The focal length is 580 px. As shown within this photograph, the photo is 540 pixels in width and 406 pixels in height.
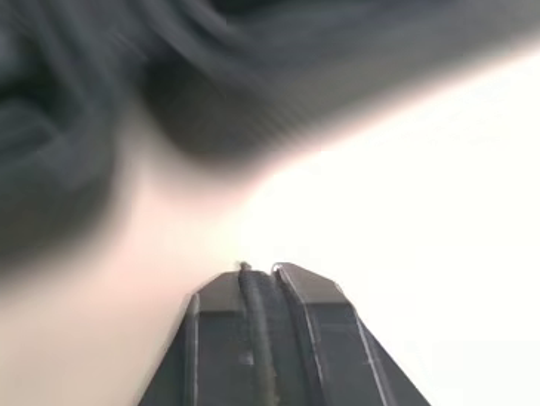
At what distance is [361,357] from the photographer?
6.8 centimetres

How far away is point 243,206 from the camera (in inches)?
4.46

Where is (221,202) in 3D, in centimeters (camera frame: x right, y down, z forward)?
(-1.0, 0.0, 11.3)

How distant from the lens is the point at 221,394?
6.2 centimetres

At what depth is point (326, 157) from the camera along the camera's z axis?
0.120 m

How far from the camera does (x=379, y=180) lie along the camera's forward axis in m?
0.120

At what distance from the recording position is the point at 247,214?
0.113m

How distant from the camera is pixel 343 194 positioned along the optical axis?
118mm

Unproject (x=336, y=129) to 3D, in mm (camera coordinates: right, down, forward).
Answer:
(13, -15, 123)

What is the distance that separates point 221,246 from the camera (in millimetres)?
109

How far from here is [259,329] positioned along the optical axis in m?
0.070

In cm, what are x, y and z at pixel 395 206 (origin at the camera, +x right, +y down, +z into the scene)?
(2.4, 0.1, 11.8)
